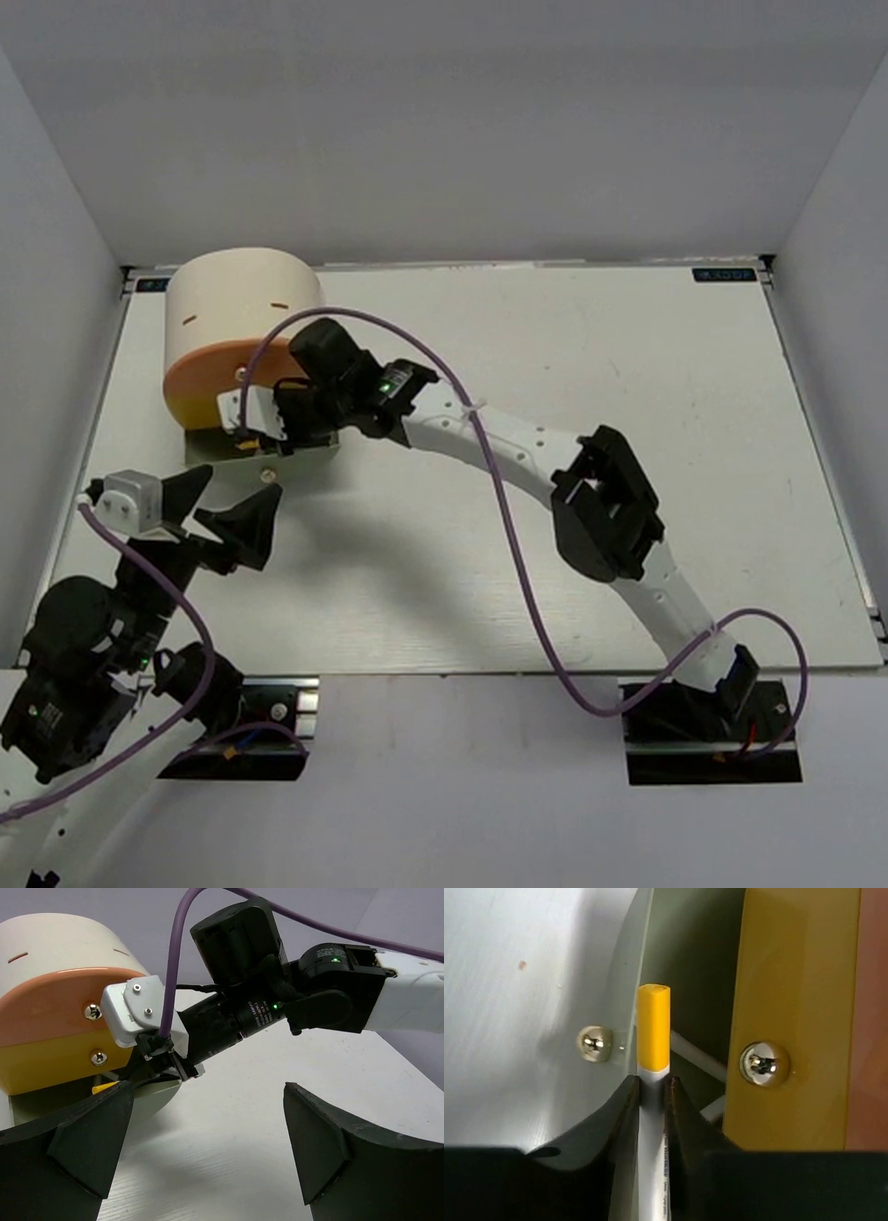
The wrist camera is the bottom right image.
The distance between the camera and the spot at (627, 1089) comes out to 12.9 centimetres.
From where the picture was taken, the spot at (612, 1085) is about 20.0 centimetres away.
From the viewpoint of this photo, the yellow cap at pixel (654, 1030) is 13.5 centimetres away.
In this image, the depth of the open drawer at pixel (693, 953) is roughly 25.2 centimetres.
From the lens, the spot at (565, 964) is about 26.7 centimetres away.
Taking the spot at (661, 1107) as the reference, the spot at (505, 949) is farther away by 10.3 centimetres.
